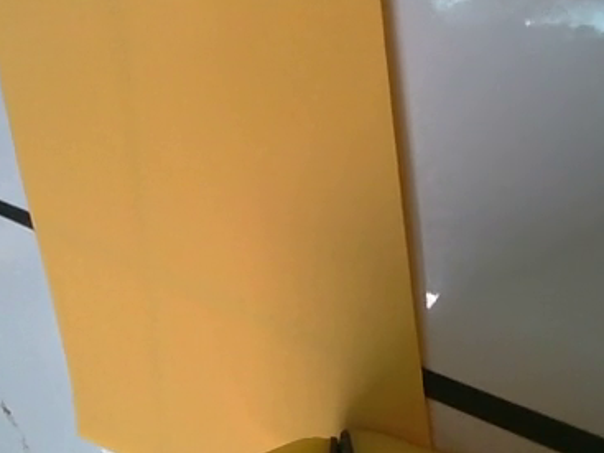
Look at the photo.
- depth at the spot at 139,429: 0.134 m
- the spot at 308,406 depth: 0.096 m
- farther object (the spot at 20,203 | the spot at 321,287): the spot at 20,203
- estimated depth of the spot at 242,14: 0.084 m
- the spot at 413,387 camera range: 0.082 m
